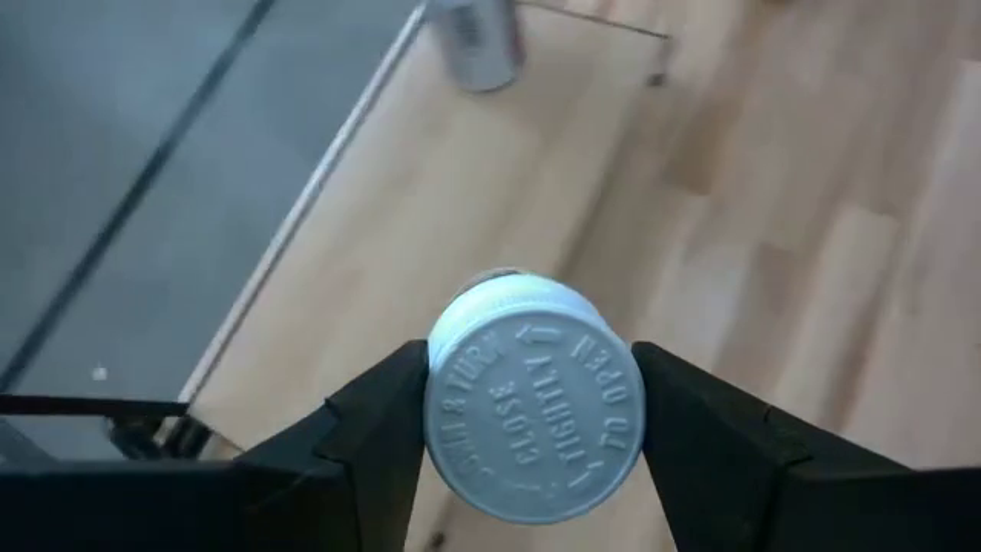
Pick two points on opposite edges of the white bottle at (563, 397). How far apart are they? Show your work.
Actual span ≈ 4.1 cm
Edges: (425, 397), (644, 397)
Apparent span = 644 − 425 = 219 px
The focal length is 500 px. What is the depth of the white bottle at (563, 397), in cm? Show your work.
Distance = focal length × actual span / apparent span = 500 × 4.1 / 219 = 9.4 cm
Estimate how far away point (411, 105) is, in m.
0.386
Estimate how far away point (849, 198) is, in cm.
35.3
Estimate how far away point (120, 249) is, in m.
1.358
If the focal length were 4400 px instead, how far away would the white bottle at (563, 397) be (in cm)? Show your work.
Distance = focal length × actual span / apparent span = 4400 × 4.1 / 219 = 82.4 cm
